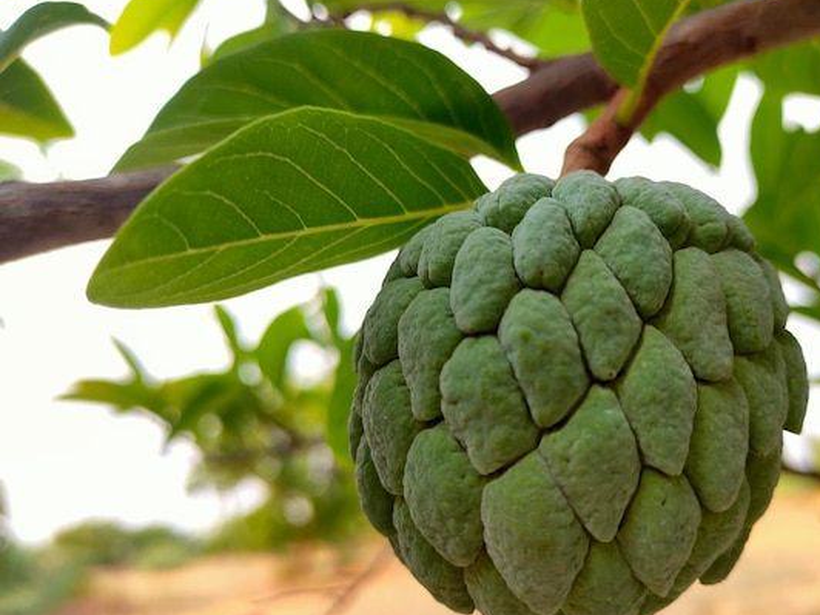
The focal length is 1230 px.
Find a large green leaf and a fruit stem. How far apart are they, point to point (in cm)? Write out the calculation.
Large green leaf: at (335, 88), depth: about 24.4 cm
Fruit stem: at (608, 134), depth: about 24.7 cm
Difference in the image plane: about 5.5 cm
Depth difference = 24.7 - 24.4 = 0.3 cm
Distance = sqrt(difference in the image plane^2 + depth difference^2) = sqrt(5.5^2 + 0.3^2) = 5.5 cm
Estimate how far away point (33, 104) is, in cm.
28.6
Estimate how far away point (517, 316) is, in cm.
19.5
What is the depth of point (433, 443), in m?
0.20
